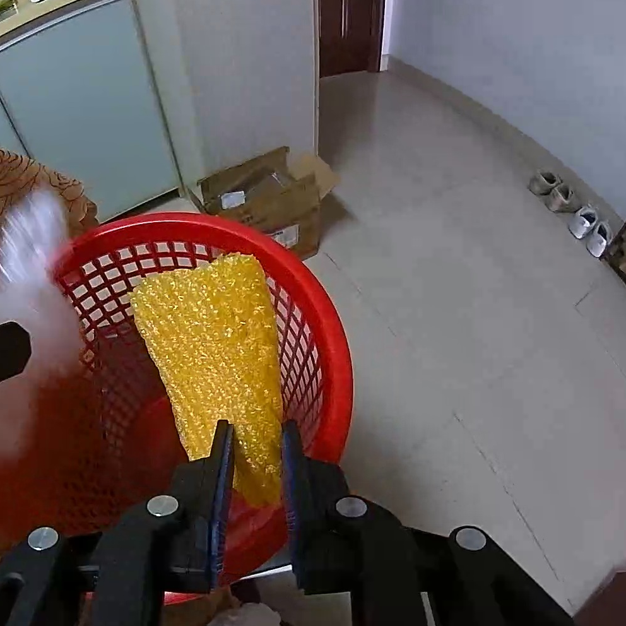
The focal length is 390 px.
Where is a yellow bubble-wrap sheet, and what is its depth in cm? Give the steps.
Location: (217, 354)
Endpoints: (192, 269), (258, 507)
Span in pixels = sqrt((258 - 192)^2 + (507 - 269)^2) = 247 px
True span: about 8.3 cm
Depth = focal length * true span / span in pixels = 390 * 8.3 / 247 = 13.1 cm
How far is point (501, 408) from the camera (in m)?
0.787
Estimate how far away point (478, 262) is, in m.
1.000
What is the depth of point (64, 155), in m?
0.871
